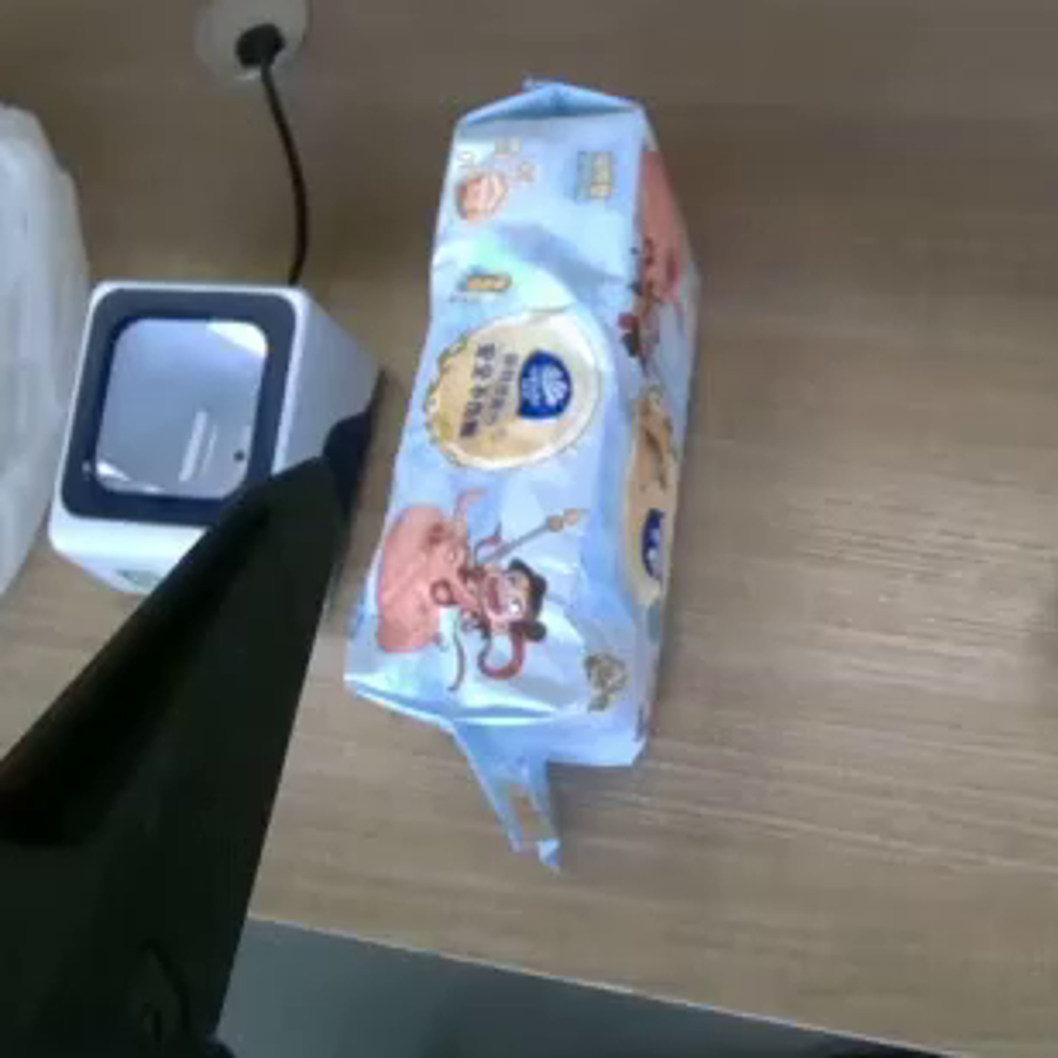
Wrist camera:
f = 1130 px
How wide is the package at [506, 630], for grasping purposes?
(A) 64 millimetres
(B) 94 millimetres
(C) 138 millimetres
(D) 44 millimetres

(B)

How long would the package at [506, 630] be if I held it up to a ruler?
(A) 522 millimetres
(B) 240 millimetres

(B)

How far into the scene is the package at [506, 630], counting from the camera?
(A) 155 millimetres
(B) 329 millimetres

(B)

